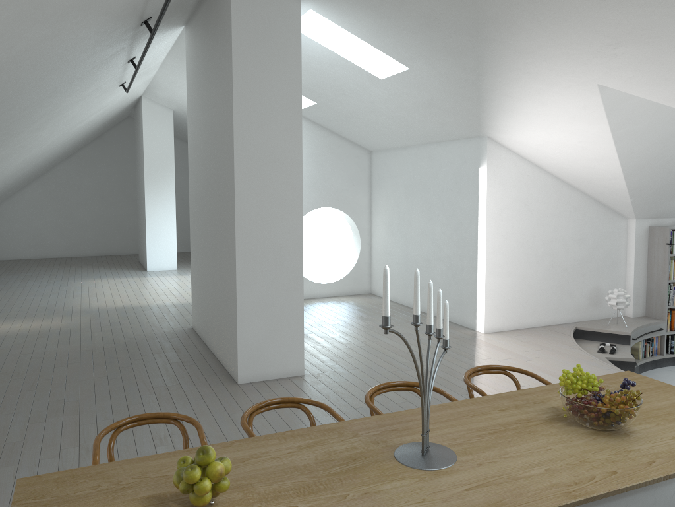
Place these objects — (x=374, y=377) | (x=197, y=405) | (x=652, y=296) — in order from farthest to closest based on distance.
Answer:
(x=652, y=296) > (x=374, y=377) > (x=197, y=405)

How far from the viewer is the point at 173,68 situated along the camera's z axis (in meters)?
10.2

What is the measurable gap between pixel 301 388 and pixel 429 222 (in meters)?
4.09

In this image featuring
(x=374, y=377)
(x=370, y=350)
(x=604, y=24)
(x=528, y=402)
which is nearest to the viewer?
(x=528, y=402)

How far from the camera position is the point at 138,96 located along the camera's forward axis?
43.4 feet

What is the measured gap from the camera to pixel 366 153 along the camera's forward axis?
1064 cm

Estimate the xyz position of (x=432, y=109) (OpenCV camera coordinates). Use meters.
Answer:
(1.21, -1.60, 7.45)

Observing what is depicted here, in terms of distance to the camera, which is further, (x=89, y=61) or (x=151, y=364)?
(x=151, y=364)

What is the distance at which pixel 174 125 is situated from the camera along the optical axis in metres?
15.9

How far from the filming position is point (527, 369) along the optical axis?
6.26 metres

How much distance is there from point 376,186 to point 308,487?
855 cm

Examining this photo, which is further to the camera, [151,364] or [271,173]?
[151,364]

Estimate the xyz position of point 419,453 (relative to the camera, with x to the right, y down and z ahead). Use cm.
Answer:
(35, 91, 246)

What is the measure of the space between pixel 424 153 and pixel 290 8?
151 inches

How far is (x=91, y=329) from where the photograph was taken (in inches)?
320

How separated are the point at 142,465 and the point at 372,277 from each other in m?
8.55

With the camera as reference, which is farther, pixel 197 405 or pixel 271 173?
pixel 271 173

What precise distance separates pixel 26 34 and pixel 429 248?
641 centimetres

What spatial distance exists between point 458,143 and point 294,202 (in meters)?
3.26

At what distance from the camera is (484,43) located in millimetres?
5327

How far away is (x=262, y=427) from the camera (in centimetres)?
476

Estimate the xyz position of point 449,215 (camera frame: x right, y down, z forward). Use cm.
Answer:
(163, -29, 846)

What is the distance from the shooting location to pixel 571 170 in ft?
25.2
